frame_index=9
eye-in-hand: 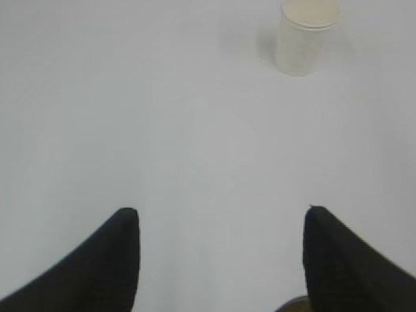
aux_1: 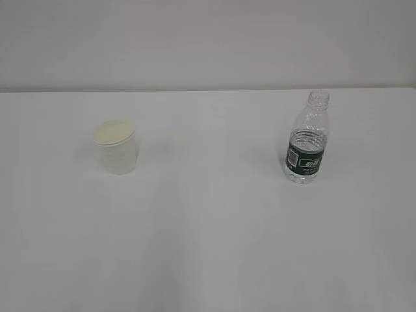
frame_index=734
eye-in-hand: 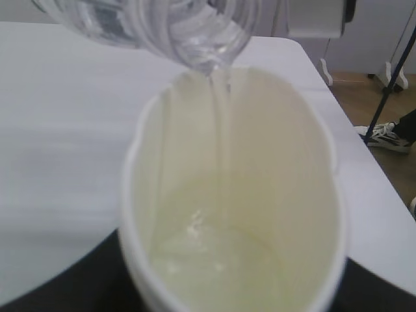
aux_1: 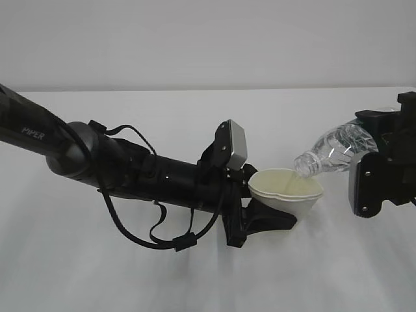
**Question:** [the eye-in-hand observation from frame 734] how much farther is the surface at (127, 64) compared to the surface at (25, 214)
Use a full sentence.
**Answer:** The surface at (127, 64) sits deeper in the scene than the surface at (25, 214), by 17.5 cm.

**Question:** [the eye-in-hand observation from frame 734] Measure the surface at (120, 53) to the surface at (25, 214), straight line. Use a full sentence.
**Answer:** Going straight from the surface at (120, 53) to the surface at (25, 214) covers 25.3 cm.

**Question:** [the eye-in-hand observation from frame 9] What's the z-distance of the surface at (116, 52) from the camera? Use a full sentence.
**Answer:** The photo places the surface at (116, 52) at a depth of 49.6 cm.

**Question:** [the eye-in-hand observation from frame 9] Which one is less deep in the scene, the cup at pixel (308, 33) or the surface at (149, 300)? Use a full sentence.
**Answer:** Of the surface at (149, 300) and the cup at pixel (308, 33), the one nearer the lens is the surface at (149, 300).

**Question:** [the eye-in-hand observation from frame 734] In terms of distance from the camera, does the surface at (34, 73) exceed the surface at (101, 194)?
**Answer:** yes

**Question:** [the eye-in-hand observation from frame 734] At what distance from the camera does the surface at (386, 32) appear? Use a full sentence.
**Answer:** Relative to the camera, the surface at (386, 32) sits at a depth of 189.1 cm.

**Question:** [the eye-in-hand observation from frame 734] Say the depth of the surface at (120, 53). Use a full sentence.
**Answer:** Looking through the camera, the surface at (120, 53) is about 40.1 cm away.

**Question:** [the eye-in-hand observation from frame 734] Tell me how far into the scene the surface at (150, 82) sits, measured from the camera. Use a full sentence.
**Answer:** Along the camera's viewing axis, the surface at (150, 82) is 35.0 cm out.

